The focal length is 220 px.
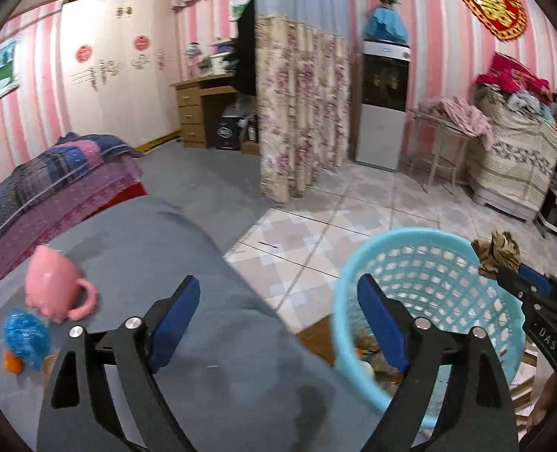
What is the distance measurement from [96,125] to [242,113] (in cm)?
161.6

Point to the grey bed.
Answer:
[190, 264]

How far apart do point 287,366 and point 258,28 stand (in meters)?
1.060

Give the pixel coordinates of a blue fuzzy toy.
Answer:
(27, 339)

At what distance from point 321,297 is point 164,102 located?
283.2 centimetres

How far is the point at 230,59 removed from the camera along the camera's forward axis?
1449mm

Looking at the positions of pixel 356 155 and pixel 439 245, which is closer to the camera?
pixel 439 245

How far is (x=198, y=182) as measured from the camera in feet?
4.988

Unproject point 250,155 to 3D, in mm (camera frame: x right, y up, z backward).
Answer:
(-238, 604, -1866)

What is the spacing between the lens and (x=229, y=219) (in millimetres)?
1151

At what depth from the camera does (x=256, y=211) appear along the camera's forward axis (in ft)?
3.926

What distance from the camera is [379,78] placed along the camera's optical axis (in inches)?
49.41

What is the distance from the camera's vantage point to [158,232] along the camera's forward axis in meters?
0.275

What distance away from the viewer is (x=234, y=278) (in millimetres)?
251

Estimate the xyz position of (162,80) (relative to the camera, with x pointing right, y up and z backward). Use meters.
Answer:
(-1.449, 1.799, -2.091)

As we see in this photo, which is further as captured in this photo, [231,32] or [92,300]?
[231,32]

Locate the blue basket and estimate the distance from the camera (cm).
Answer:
[350,278], 21.0 cm

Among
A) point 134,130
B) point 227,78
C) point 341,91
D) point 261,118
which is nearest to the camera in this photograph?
point 261,118

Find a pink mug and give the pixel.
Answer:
(55, 281)

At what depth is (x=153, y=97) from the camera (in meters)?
2.089

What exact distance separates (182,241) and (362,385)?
0.824ft
